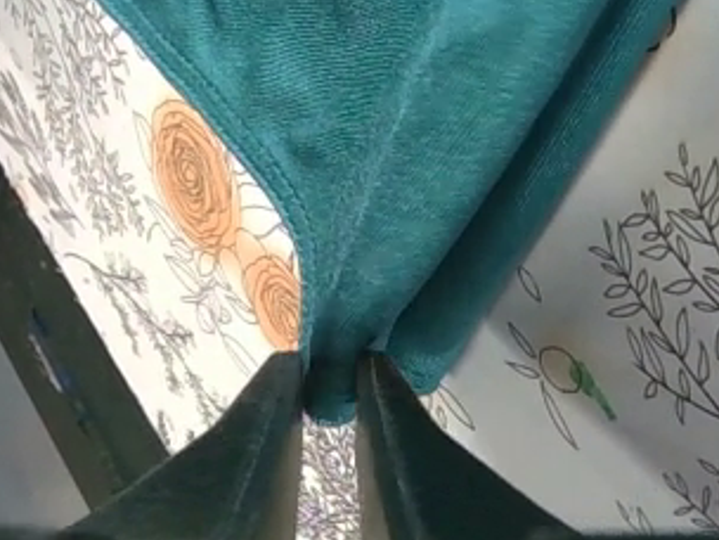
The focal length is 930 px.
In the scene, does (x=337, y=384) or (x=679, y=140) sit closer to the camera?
(x=679, y=140)

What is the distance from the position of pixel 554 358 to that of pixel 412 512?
2.83 inches

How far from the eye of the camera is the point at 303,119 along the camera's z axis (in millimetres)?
172

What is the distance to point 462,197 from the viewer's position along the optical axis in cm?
13.5

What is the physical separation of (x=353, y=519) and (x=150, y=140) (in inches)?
4.24

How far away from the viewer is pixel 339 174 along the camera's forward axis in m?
0.167

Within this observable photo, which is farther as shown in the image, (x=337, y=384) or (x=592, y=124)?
(x=337, y=384)

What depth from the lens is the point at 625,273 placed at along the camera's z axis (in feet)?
0.436

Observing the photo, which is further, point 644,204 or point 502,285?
point 502,285

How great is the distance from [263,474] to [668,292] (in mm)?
63

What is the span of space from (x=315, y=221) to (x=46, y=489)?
358 mm

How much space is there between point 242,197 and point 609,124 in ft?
0.342

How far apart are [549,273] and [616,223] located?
0.65 inches

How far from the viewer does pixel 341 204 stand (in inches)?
6.52

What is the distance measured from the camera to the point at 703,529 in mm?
138

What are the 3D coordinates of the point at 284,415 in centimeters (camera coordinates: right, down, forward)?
(-1.0, 1.9, 12.1)

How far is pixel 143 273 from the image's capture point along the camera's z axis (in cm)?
27.1

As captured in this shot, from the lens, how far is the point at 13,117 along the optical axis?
1.037 ft

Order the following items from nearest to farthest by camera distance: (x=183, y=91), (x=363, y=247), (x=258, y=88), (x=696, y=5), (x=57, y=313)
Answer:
(x=696, y=5) < (x=363, y=247) < (x=258, y=88) < (x=183, y=91) < (x=57, y=313)

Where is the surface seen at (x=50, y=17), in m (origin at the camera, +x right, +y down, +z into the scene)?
(-0.088, -0.072, 0.261)

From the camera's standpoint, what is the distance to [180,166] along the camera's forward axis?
0.229 m

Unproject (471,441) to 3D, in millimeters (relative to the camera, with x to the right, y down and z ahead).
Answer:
(21, 32, 175)

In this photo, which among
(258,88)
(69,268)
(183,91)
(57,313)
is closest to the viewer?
(258,88)
